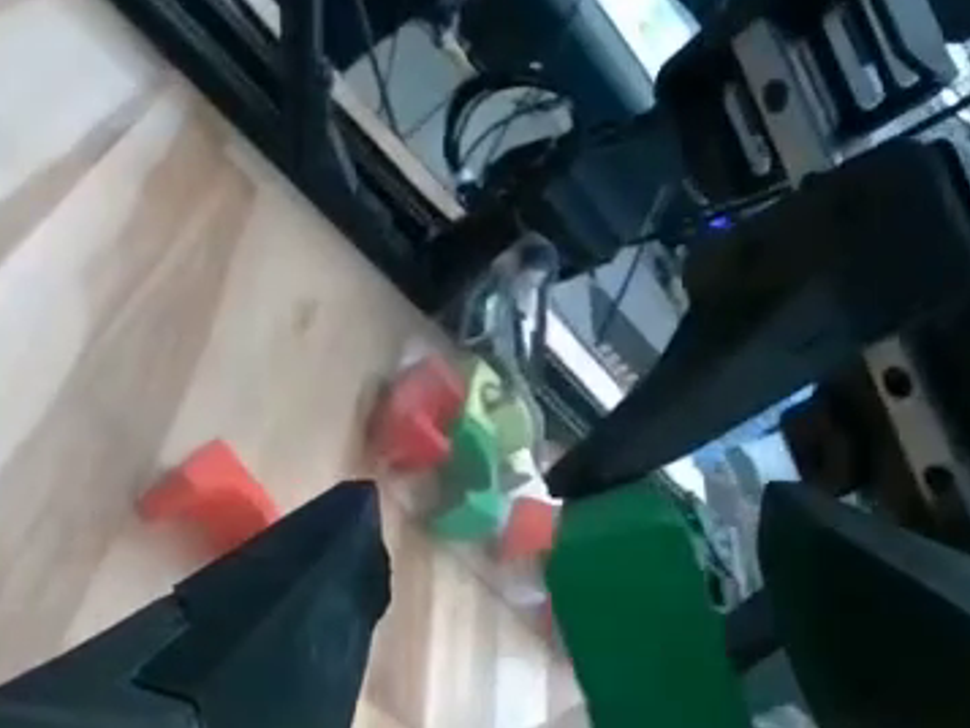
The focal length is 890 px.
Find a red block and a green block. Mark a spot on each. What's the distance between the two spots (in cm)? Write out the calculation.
Red block: pixel (210, 495), depth ≈ 34.4 cm
Green block: pixel (634, 612), depth ≈ 8.6 cm
Difference in the image plane ≈ 12.9 cm
Depth difference = 34.4 − 8.6 = 25.8 cm
Straight-line distance = √(difference in the image plane² + depth difference²) = √(12.9² + 25.8²) = 28.8 cm
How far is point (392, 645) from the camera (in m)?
0.420
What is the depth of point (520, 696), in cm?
48.4
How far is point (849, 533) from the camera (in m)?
0.091
